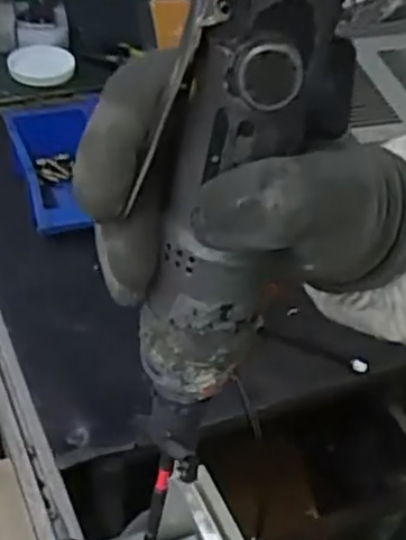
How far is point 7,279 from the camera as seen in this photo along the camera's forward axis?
0.913 meters

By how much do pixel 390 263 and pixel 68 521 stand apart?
0.497 metres

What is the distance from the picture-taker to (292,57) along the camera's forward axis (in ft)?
0.688

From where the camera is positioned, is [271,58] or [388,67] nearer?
[271,58]

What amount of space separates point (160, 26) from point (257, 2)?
3.836ft

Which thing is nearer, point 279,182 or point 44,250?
point 279,182

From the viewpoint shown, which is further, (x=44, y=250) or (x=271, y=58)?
(x=44, y=250)

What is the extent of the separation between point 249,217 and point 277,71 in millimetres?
39

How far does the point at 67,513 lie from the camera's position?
0.696 metres

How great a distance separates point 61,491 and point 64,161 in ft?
1.618

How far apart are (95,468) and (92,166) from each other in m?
0.576

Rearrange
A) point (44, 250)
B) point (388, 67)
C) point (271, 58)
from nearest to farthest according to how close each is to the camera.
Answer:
point (271, 58)
point (44, 250)
point (388, 67)

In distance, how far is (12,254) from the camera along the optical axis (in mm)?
961

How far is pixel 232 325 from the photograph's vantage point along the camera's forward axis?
0.261 metres

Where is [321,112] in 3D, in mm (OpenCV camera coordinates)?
(35, -46, 239)

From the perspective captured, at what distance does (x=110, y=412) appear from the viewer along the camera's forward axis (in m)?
0.773

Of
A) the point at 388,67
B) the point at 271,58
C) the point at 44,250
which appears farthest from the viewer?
the point at 388,67

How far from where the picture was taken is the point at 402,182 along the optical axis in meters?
0.286

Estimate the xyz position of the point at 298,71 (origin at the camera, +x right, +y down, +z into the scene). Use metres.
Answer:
(0.025, -0.052, 0.211)

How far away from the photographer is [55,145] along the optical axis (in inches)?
40.89

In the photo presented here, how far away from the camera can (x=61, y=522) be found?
69.1 centimetres

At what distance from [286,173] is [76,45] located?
1.098m

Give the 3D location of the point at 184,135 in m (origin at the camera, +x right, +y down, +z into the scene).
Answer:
(-0.006, -0.040, 0.239)
